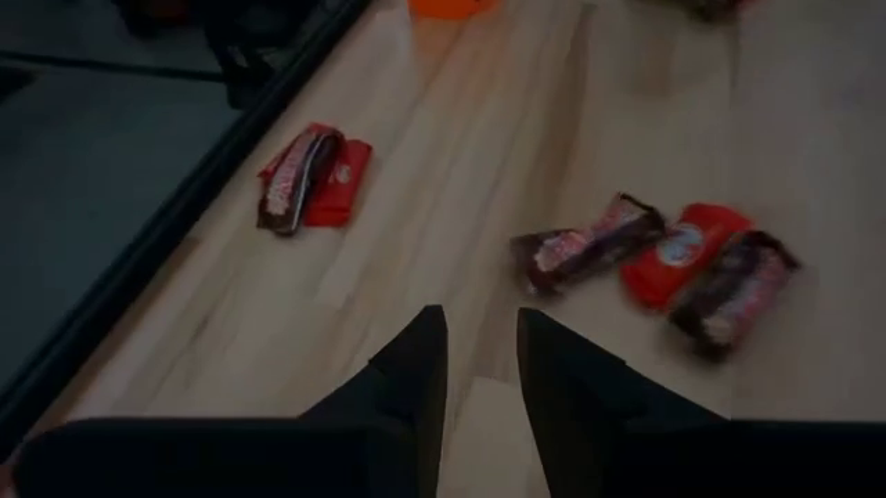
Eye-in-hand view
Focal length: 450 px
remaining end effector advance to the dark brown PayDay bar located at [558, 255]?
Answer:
0.160 m
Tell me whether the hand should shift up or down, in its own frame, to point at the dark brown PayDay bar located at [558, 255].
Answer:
down
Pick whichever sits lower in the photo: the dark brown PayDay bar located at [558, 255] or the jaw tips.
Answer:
the jaw tips
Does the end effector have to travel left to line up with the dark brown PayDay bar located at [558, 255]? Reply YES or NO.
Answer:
NO
